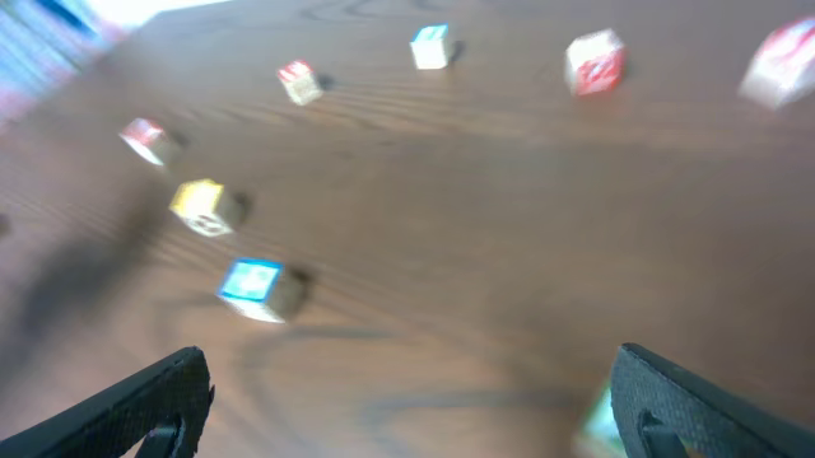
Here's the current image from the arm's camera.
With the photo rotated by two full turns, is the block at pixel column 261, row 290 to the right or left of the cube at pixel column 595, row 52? Left
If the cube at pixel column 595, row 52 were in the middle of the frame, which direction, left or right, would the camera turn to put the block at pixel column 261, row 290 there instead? Left
